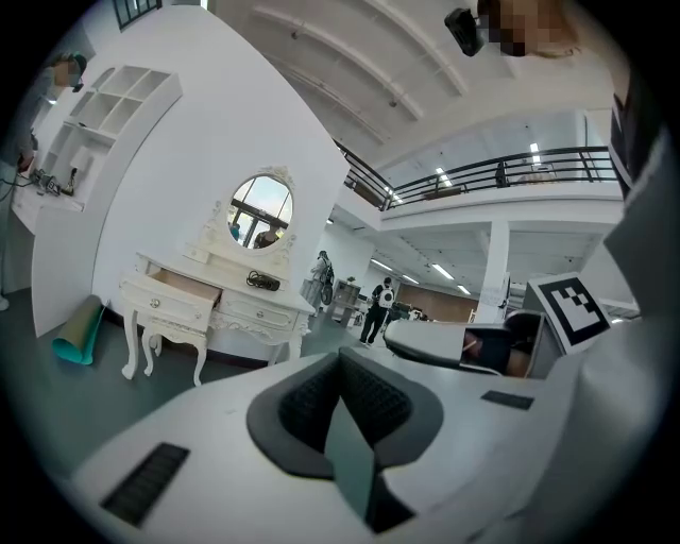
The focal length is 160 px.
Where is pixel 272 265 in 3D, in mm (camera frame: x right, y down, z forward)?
(-471, -27, 1098)

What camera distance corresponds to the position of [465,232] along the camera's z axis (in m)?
2.662

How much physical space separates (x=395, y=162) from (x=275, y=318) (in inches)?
211.51

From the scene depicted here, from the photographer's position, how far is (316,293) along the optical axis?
350.7 cm

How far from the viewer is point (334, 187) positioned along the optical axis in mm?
1305

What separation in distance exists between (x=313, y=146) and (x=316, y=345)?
258.9 cm

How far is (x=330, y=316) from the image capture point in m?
4.257

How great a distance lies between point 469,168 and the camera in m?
2.382

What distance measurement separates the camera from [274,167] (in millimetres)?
1011

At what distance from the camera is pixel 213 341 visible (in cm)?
95.5

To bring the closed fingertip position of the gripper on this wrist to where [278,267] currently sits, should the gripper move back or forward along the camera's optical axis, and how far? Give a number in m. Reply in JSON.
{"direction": "forward", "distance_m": 1.013}

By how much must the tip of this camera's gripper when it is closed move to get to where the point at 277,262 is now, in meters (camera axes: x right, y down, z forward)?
(-0.445, -0.096, 1.005)

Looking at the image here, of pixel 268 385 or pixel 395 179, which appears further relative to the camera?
pixel 395 179

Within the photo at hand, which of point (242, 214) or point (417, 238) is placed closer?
point (242, 214)

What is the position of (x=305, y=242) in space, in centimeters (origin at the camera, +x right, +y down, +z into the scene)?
(-25.6, -20.3, 122.0)

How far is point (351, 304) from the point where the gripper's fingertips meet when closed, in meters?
4.496

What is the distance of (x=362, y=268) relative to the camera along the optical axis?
193.21 inches

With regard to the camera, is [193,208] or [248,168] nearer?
[193,208]

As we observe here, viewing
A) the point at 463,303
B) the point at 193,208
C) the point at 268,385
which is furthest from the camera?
the point at 463,303

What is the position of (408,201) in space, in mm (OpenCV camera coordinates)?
(1703, -1645, 3553)

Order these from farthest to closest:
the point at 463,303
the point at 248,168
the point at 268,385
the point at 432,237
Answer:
1. the point at 463,303
2. the point at 432,237
3. the point at 248,168
4. the point at 268,385

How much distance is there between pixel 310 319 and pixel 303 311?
9.772 feet

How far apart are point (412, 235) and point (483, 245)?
65.23 inches

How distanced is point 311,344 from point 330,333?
3.132 feet

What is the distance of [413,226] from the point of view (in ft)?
9.418

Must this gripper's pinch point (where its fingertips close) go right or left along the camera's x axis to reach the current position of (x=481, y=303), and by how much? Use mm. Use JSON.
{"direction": "right", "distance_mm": 1723}

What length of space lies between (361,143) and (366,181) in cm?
259.3
